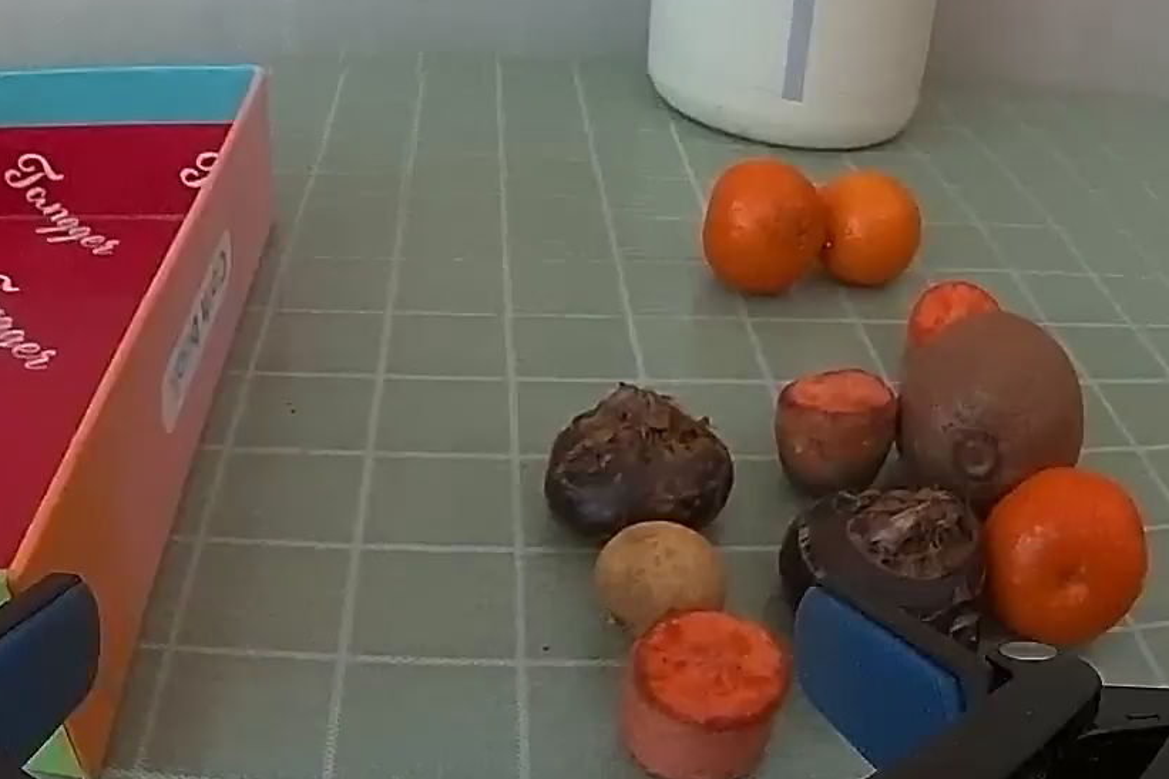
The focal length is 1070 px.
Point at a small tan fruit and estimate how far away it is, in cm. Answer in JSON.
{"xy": [659, 573], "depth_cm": 20.0}
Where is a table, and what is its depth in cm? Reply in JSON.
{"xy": [452, 229], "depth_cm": 36.6}
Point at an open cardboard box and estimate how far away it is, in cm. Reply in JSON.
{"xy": [123, 484], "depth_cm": 20.2}
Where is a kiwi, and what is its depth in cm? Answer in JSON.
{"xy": [994, 408], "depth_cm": 22.1}
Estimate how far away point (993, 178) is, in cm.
40.8
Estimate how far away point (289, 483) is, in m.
0.26
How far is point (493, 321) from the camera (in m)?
0.32
